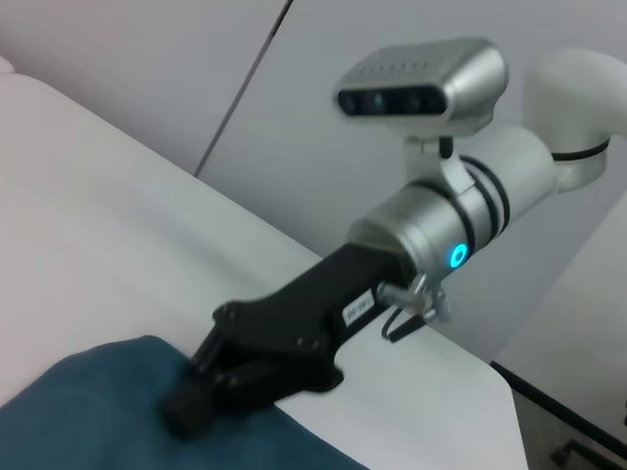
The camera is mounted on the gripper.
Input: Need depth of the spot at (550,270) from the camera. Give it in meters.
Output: Its depth is about 0.744 m.
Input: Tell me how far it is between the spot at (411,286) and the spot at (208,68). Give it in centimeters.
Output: Around 41.5 cm.
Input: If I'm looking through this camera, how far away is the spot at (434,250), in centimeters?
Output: Looks like 43.5 cm.
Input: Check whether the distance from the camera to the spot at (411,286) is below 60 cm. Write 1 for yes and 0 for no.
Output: 1
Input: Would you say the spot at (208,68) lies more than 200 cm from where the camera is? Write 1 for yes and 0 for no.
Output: 0
